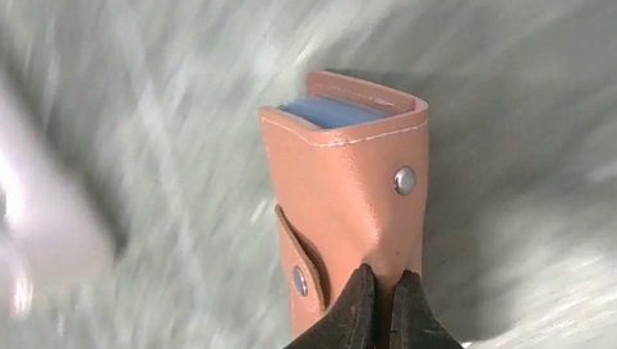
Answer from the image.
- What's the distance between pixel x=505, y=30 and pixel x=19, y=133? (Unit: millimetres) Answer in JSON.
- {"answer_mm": 242}
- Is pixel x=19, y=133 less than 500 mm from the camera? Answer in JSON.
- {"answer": true}
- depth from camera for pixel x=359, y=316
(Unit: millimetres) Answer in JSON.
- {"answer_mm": 105}
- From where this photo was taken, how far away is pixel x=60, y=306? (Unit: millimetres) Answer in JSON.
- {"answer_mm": 354}
